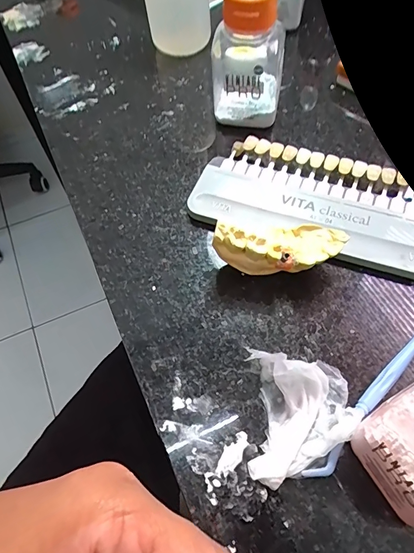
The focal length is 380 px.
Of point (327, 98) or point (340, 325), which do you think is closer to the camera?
point (340, 325)

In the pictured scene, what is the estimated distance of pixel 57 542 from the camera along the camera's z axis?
93mm

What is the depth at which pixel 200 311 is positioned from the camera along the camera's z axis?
0.629ft

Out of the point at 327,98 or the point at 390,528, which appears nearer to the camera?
the point at 390,528

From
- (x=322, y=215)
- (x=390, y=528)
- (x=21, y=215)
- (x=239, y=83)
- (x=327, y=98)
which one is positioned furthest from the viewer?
(x=21, y=215)

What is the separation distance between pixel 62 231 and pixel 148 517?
123.7cm

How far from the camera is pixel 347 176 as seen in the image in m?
0.23

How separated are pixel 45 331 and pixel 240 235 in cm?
103.3

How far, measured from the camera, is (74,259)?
1.17 m

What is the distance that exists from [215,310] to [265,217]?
62 millimetres

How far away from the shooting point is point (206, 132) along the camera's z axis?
26.8cm

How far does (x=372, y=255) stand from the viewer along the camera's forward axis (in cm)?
19.6

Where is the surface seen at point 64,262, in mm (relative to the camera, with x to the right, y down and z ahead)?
(-426, -39, 1179)

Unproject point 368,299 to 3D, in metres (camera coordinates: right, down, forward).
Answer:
(0.081, 0.012, 0.190)

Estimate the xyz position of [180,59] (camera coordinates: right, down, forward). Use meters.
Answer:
(-0.020, -0.167, 0.314)

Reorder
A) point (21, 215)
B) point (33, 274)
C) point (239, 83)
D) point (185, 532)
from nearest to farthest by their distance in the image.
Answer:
1. point (185, 532)
2. point (239, 83)
3. point (33, 274)
4. point (21, 215)

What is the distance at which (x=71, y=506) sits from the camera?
0.10 metres

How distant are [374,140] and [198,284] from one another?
155mm

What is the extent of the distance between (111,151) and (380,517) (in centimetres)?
24.8

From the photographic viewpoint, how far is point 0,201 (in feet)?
4.24

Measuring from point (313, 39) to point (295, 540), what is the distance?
0.35m

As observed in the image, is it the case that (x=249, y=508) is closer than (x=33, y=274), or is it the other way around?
(x=249, y=508)

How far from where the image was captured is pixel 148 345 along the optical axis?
184 mm
